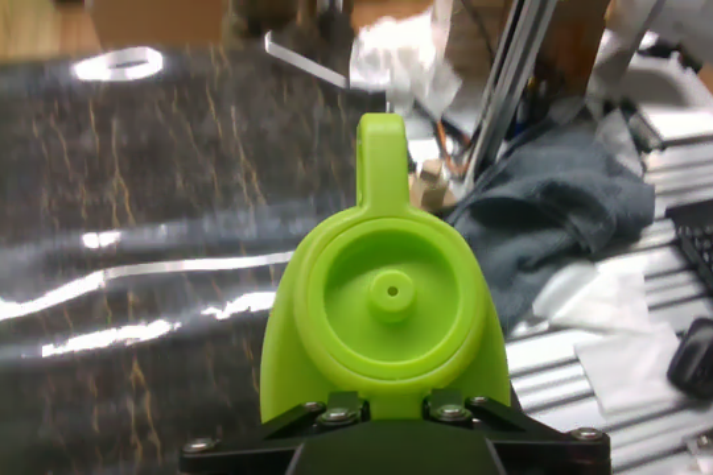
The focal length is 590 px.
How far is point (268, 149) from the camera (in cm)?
77.8
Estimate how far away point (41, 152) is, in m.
0.72
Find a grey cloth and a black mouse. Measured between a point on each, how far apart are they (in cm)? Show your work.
Grey cloth: at (557, 199), depth ≈ 70.4 cm
Black mouse: at (708, 350), depth ≈ 66.5 cm
Offset across the image ≈ 23.0 cm
Depth offset = 70.4 − 66.5 = 3.9 cm
Distance = √(offset across the image² + depth offset²) = √(23.0² + 3.9²) = 23.3 cm
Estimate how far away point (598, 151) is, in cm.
81.3
